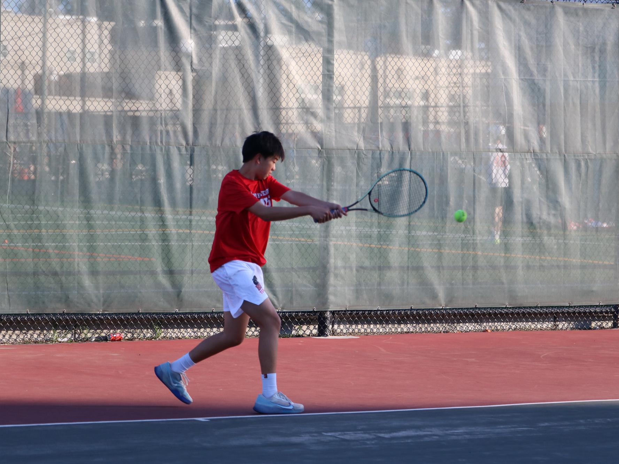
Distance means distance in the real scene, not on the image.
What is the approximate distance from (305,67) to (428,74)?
1.34 meters

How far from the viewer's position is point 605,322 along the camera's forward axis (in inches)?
744

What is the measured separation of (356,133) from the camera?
55.4 feet

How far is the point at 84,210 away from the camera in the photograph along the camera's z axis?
15.6m

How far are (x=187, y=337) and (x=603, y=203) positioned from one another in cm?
461

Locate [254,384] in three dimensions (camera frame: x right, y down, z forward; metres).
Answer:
(-0.37, 1.03, 12.35)

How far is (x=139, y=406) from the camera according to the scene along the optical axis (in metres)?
10.8

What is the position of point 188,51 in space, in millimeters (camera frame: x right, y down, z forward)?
(-1066, -1589, 16109)

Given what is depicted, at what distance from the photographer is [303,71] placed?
54.4 ft

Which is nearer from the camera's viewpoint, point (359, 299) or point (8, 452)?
point (8, 452)

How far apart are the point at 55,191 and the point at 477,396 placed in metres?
5.19

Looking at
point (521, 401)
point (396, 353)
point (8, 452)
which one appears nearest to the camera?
point (8, 452)

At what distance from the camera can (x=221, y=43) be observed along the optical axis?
16203 millimetres

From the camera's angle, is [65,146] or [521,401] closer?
[521,401]

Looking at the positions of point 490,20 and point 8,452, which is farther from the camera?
point 490,20

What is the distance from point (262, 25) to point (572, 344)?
13.2 feet

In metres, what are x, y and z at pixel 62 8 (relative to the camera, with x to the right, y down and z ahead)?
(-2.09, -1.89, 15.45)

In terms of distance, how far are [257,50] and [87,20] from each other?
1.65 meters

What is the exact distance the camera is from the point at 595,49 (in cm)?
1828

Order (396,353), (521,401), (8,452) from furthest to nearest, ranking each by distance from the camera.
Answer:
(396,353) → (521,401) → (8,452)

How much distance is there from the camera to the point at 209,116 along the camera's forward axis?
53.0ft

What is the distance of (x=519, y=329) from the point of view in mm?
18359

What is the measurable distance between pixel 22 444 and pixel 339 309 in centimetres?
820
